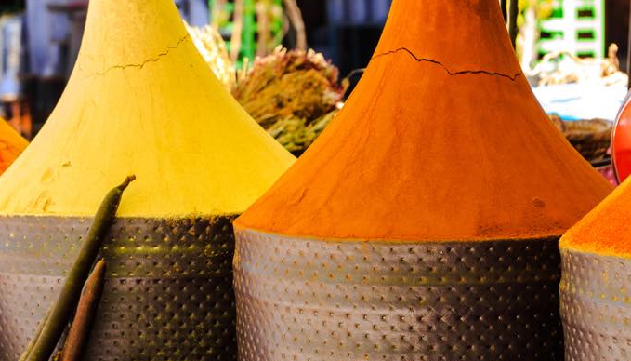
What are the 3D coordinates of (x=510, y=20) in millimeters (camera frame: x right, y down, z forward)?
(272, -223, 1954)

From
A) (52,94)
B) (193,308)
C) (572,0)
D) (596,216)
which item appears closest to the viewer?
(596,216)

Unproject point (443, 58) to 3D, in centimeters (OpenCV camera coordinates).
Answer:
(10, -10, 111)

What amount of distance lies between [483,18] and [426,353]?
28cm

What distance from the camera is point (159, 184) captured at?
1.25 m

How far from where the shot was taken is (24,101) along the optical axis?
8.34m

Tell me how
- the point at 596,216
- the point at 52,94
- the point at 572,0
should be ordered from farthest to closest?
the point at 52,94 > the point at 572,0 > the point at 596,216

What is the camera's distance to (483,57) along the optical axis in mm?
1117

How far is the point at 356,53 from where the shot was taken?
919cm

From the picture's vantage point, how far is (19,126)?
807 centimetres

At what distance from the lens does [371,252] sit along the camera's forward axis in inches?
40.2

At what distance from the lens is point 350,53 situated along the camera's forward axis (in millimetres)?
9160

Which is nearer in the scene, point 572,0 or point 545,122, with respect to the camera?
point 545,122

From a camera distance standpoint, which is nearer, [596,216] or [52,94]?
[596,216]

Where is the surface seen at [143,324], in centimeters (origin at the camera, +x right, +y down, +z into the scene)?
(-15, 13, 123)

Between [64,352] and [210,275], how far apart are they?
0.47 ft

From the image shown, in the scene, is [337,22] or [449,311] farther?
[337,22]

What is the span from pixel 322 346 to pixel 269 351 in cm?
6

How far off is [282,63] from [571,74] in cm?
111

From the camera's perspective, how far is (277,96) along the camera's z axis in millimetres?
2277

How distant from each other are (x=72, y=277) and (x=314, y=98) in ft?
3.67

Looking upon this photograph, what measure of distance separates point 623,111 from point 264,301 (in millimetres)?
576

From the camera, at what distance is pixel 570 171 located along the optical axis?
1118 mm
